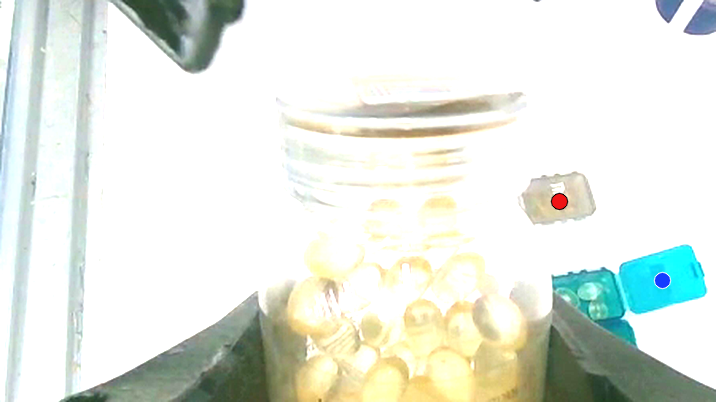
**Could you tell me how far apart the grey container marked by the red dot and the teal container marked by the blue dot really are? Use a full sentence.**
As the crow flies, the grey container marked by the red dot to the teal container marked by the blue dot is 7 centimetres.

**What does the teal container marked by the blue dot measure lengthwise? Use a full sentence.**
The estimated length of the teal container marked by the blue dot is 4 centimetres.

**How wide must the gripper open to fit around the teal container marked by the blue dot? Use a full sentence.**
The teal container marked by the blue dot is approximately 3 centimetres in width.

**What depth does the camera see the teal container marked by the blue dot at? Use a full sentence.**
Seen from the camera, the teal container marked by the blue dot lies at a depth of 31 centimetres.

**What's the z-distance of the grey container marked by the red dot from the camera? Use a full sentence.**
Seen from the camera, the grey container marked by the red dot lies at a depth of 34 centimetres.

